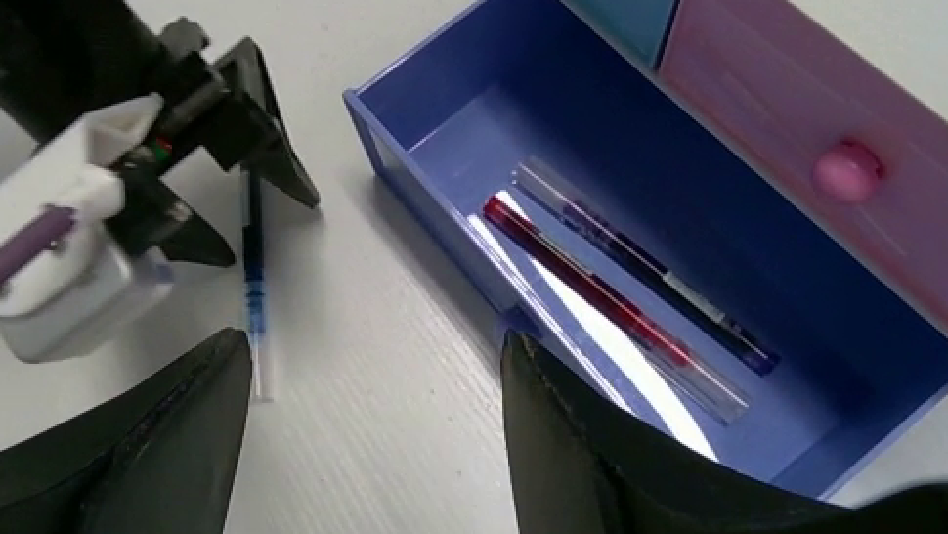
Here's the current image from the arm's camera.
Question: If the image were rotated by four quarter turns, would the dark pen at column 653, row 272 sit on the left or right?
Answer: Right

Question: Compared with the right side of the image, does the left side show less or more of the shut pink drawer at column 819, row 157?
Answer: Less

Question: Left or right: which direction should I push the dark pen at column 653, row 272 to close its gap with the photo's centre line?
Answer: Left

